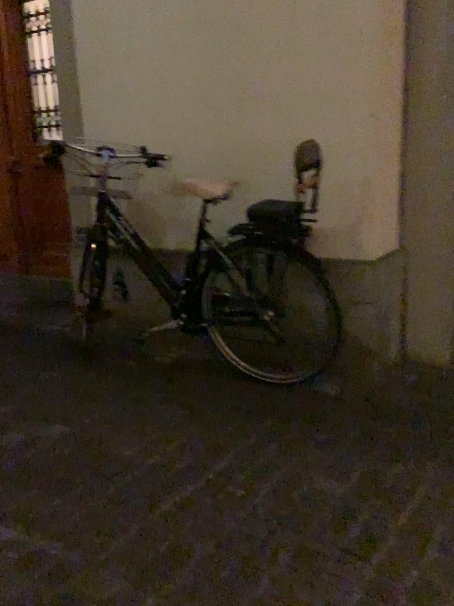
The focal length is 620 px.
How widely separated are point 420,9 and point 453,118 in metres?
0.49

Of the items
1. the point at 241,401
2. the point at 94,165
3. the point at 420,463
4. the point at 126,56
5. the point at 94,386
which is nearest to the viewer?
the point at 420,463

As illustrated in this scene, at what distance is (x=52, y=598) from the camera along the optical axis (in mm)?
1614

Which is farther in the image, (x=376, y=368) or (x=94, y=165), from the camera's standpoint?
(x=94, y=165)

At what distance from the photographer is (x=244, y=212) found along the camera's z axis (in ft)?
9.18

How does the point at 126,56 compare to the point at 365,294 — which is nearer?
the point at 365,294

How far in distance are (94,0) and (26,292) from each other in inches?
81.5

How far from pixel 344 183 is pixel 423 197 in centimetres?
42

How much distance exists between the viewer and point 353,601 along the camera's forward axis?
159 centimetres

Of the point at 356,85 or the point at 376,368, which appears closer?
the point at 356,85

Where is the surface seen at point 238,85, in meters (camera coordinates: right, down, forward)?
(0.05, -0.99, 2.86)

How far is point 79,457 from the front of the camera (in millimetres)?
2310

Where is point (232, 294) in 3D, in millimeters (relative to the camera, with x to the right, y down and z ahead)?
(27, -39, 3106)

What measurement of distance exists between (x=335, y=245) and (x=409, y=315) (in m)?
0.55

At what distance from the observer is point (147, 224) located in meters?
3.33

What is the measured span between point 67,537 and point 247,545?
1.77 feet

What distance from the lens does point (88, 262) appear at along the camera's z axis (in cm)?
361

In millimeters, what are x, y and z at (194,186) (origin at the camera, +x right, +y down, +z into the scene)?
(-142, -504, 2684)

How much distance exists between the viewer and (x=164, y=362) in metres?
3.20

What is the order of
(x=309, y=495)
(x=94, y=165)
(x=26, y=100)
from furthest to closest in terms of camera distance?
(x=26, y=100), (x=94, y=165), (x=309, y=495)

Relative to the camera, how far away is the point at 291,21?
8.70 feet

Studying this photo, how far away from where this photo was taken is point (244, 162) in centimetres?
294

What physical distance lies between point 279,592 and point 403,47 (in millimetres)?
2287
